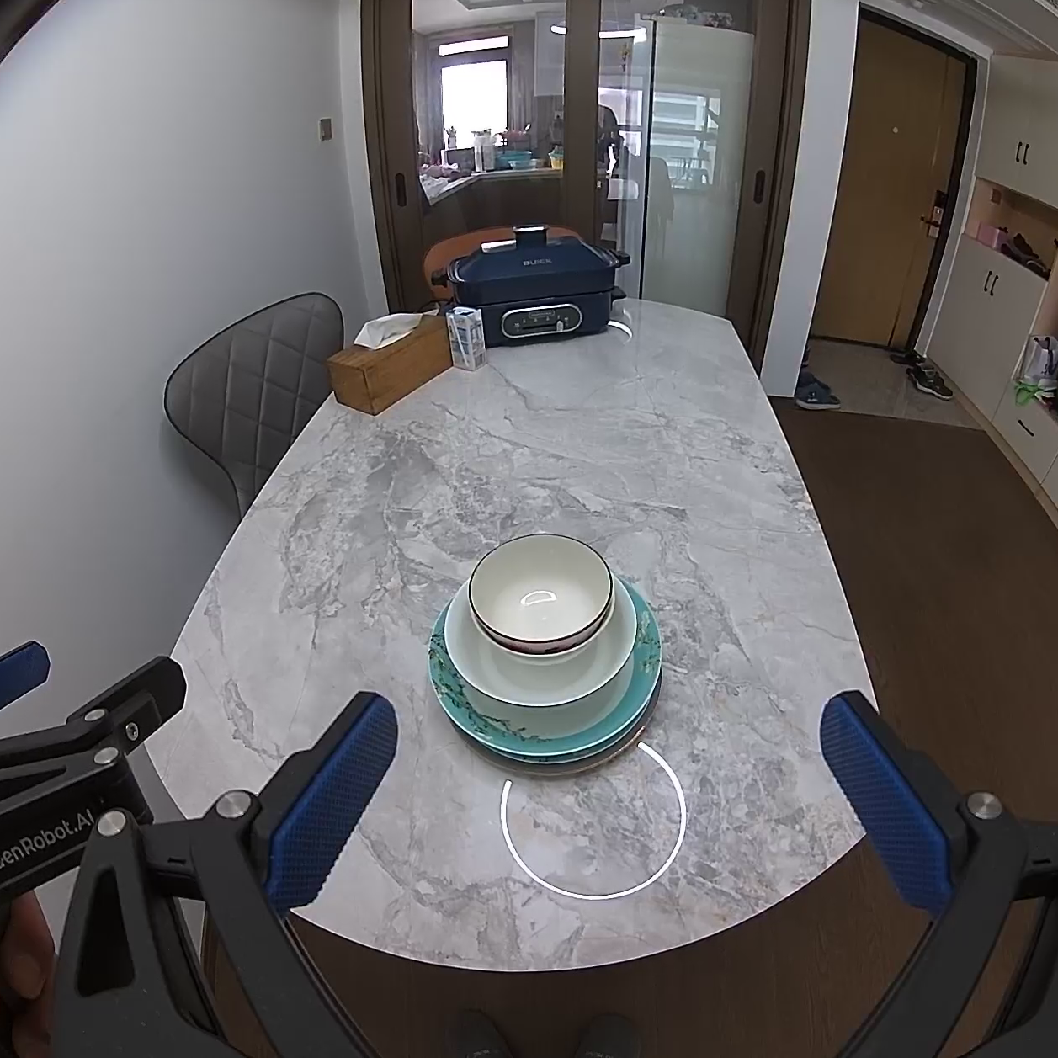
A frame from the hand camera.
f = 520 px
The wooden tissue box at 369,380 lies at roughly 72.5 cm from the camera.
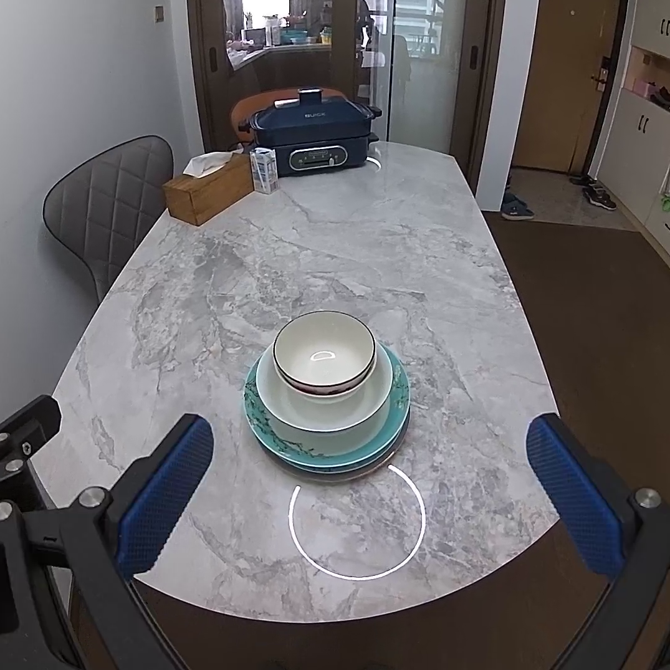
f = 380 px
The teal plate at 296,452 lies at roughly 40.4 cm from the camera.
